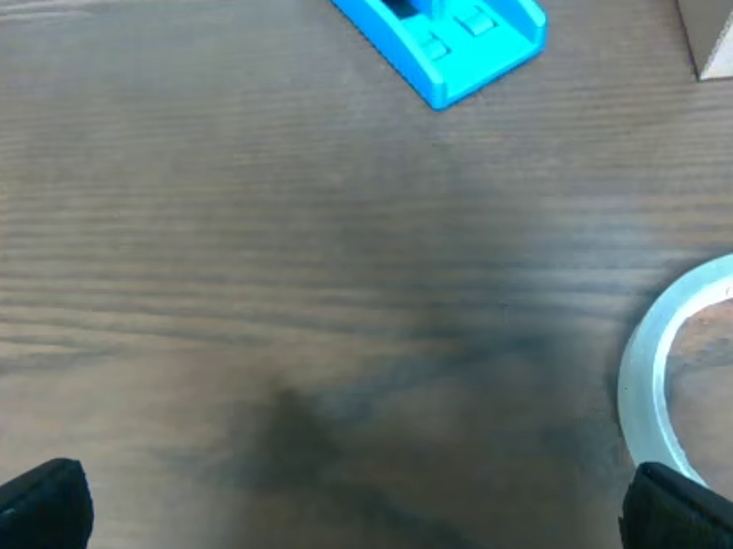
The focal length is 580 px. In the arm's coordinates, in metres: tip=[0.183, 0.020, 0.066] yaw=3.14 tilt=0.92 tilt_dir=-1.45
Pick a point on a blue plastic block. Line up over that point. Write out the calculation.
Blue plastic block: pixel (455, 22)
Where the gripper would land: (388, 524)
Error right in the image ≈ 0.033 m
Error up in the image ≈ 0.184 m
Image right, in the arm's axes = (cos(yaw), sin(yaw)) = (cos(3.14), sin(3.14)) = (-1.000, 0.002)
Image up, in the arm's axes = (-sin(yaw), cos(yaw)) = (-0.002, -1.000)
Move = error right × image right + error up × image up = 0.033 × (-1.000, 0.002) + 0.184 × (-0.002, -1.000) = (-0.033, -0.184) m
Goal = tip + move = (0.183, 0.020) + (-0.033, -0.184) = (0.150, -0.164) m
Length of the move = √((-0.033)² + (-0.184)²) = 0.187 m
Already lined up (within 0.02 m)? 0.187 ≥ 0.02, so no
